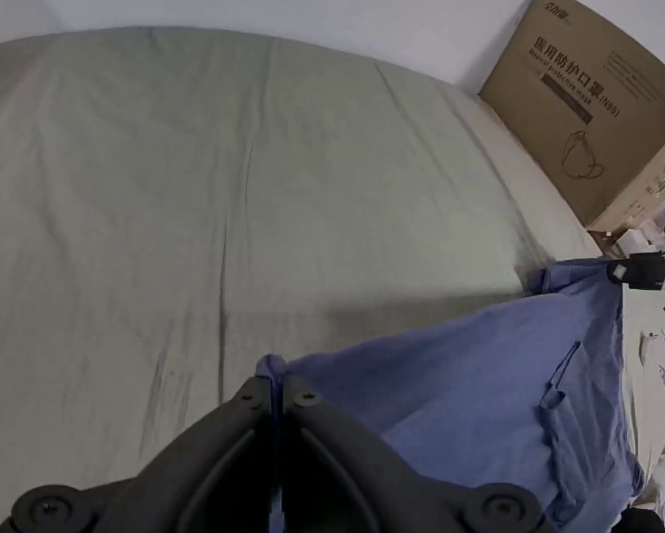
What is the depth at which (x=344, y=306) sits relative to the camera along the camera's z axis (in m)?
0.303

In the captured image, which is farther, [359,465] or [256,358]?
[256,358]

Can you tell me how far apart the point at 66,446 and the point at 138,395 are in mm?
69

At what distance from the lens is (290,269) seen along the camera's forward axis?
302mm

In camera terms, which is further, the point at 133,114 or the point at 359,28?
the point at 359,28

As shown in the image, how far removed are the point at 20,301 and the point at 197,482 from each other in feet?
0.858

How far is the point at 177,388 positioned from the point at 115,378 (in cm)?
4.8

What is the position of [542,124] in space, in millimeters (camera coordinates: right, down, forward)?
(649, -403, 794)

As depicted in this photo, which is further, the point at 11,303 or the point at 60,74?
the point at 60,74

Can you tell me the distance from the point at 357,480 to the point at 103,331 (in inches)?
9.16

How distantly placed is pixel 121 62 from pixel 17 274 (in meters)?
0.435

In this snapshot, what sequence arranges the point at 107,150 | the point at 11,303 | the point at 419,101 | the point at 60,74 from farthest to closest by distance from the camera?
the point at 419,101 > the point at 60,74 > the point at 107,150 > the point at 11,303

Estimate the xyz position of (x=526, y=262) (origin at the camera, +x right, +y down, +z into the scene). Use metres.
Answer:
(0.315, -0.003, 0.470)

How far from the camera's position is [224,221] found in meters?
0.303

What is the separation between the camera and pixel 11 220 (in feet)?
0.675

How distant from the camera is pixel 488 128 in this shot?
2.552 feet

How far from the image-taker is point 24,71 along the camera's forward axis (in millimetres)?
316

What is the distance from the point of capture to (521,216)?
1.796ft

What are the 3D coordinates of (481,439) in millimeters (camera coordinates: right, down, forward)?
(136, 151, 246)

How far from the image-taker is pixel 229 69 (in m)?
0.480

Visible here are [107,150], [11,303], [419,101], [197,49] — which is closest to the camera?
[11,303]

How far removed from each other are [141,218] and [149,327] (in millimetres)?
113

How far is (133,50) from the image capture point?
17.14 inches
